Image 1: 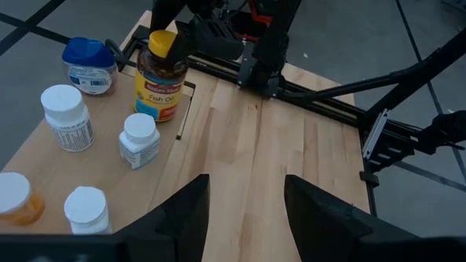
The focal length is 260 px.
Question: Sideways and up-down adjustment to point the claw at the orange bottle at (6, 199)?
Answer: 237 millimetres to the left, 86 millimetres down

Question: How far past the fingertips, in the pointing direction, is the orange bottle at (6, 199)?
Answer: 125 millimetres

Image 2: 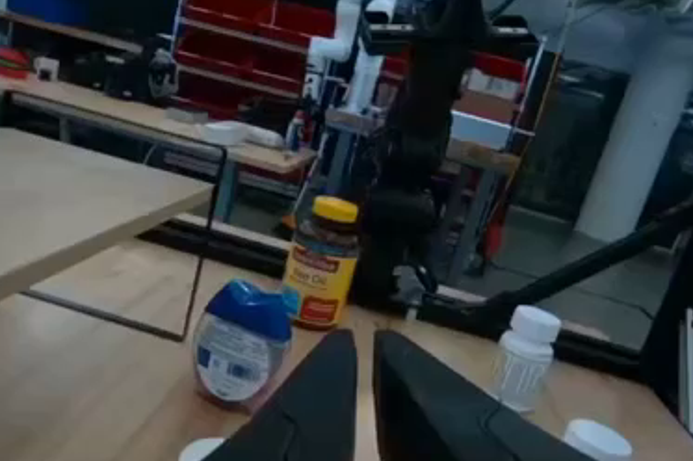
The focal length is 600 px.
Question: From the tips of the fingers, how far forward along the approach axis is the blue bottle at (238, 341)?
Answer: 293 millimetres

